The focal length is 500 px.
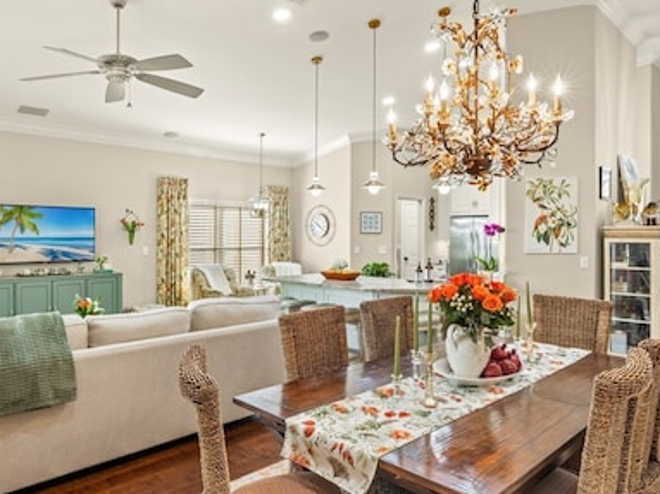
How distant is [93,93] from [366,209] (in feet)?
14.8

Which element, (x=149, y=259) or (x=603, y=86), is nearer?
(x=603, y=86)

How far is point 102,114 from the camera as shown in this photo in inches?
257

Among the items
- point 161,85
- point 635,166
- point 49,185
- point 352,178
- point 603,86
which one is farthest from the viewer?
point 352,178

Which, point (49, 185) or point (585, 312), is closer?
point (585, 312)

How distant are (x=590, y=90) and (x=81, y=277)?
6370mm

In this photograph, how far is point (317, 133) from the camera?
27.1ft

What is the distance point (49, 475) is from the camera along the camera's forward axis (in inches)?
109

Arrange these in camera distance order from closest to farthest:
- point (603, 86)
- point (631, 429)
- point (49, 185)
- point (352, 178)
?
point (631, 429) → point (603, 86) → point (49, 185) → point (352, 178)

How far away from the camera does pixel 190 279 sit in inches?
317

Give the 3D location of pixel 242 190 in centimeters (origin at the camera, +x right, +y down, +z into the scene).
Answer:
(-164, -107, 914)

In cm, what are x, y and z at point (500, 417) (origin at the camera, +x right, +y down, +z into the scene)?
(63, 63, 188)

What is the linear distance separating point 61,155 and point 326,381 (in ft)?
20.6

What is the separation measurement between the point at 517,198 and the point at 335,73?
2.57m

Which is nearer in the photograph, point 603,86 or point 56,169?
point 603,86

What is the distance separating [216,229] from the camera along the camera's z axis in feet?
28.9

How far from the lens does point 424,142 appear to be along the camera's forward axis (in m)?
2.82

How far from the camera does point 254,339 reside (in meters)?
3.70

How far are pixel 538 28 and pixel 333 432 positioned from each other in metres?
4.43

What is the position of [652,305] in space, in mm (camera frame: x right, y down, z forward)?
(2942, 529, 4680)

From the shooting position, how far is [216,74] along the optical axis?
5.57 metres

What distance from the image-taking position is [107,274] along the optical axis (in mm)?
6927

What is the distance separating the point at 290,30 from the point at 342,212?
4437mm
